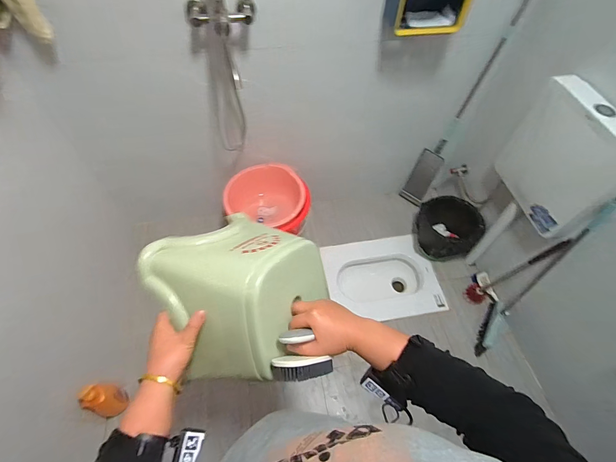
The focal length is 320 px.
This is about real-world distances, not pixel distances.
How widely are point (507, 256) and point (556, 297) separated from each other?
235 mm

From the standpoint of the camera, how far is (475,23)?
113.3cm

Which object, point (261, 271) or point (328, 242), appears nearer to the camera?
point (261, 271)

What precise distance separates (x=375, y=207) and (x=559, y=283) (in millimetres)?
853

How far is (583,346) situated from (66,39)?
74.34 inches

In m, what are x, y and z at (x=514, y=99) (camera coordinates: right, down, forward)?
(0.715, -0.454, 1.111)

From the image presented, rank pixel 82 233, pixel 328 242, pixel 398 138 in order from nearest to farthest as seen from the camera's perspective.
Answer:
pixel 82 233 → pixel 398 138 → pixel 328 242

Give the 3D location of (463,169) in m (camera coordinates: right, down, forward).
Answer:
(0.722, -0.284, 1.492)

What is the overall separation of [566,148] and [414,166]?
0.684m

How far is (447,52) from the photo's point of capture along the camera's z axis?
1.186m

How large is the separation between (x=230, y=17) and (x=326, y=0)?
0.438m

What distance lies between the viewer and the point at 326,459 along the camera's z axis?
266mm

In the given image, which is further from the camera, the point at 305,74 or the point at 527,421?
the point at 305,74

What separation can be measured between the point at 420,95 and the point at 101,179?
1.290 metres

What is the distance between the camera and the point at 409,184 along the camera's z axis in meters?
1.680

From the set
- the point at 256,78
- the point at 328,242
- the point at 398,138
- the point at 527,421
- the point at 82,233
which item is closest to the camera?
the point at 527,421

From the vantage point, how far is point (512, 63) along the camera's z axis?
3.665 feet

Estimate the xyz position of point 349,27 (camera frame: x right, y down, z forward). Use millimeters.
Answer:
(156, -755, 1193)

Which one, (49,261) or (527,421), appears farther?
(49,261)

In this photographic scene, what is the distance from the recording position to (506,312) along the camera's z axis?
1.383 metres

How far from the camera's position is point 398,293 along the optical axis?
1.666m

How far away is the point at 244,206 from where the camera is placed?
1.375m

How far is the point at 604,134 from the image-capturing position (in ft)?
2.789
